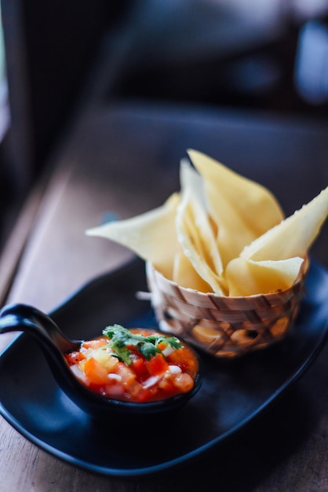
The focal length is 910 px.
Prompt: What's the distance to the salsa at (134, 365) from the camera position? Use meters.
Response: 0.556

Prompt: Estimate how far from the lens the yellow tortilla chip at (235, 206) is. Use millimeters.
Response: 690

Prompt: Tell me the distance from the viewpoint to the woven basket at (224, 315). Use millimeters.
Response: 611

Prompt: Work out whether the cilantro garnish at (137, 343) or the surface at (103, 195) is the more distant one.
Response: surface at (103, 195)

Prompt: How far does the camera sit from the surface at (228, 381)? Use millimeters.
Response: 629

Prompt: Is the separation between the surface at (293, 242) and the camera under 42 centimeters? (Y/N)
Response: N

